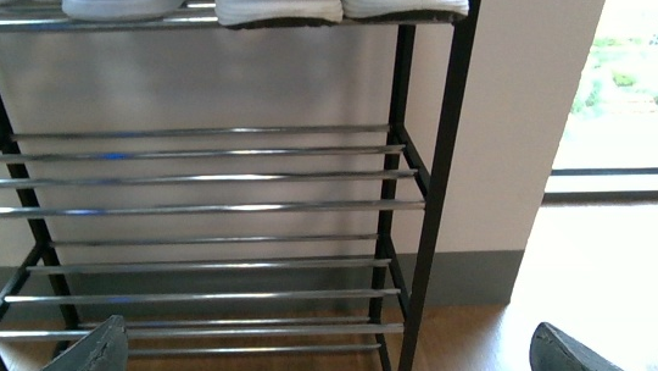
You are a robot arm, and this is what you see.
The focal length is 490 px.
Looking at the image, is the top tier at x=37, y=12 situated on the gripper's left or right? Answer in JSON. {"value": "left"}
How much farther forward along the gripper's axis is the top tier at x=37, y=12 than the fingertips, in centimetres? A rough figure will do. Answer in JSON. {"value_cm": 32}
